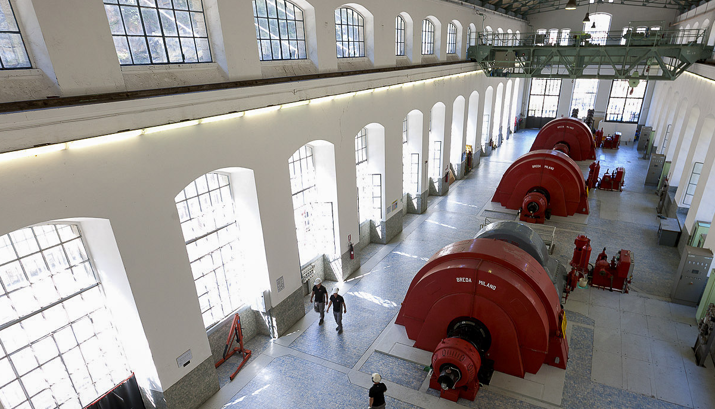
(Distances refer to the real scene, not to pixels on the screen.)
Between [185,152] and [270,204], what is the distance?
2.28 meters

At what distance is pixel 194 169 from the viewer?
6.87 meters

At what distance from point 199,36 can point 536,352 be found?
7980 mm

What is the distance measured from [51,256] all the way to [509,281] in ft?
22.3

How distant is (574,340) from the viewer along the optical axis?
332 inches

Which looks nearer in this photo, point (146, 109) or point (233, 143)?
point (146, 109)

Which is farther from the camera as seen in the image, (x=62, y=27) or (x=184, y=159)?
(x=184, y=159)

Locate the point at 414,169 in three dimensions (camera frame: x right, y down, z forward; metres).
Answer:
(2.26, -1.36, 15.60)

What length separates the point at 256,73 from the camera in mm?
7748

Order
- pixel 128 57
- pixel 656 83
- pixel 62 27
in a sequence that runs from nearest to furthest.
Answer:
pixel 62 27
pixel 128 57
pixel 656 83

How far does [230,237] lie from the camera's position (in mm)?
8624

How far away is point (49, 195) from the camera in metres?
5.13

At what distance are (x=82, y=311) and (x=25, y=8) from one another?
4.14 meters

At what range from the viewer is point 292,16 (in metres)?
8.72

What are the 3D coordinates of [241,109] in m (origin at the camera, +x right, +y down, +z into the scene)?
(-2.03, -1.67, 7.30)

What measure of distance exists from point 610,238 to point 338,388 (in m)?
10.7

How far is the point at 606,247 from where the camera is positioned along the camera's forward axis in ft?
41.0

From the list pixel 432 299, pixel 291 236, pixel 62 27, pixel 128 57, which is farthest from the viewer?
pixel 291 236

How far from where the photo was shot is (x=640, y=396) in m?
6.97

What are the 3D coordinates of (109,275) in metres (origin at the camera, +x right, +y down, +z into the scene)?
(-3.65, 1.07, 6.25)

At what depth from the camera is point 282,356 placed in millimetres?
8751

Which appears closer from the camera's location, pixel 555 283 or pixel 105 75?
pixel 105 75

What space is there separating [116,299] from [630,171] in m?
23.3
